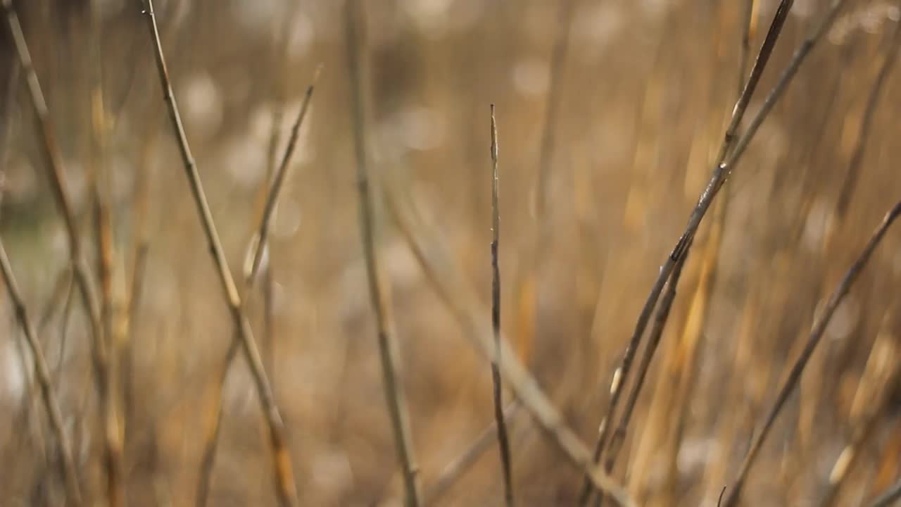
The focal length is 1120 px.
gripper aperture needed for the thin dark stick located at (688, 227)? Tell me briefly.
Something like 0.004 metres.
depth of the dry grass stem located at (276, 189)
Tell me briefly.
I'd estimate 0.684 metres.
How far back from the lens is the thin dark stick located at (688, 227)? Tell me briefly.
I'd say 0.566 metres.
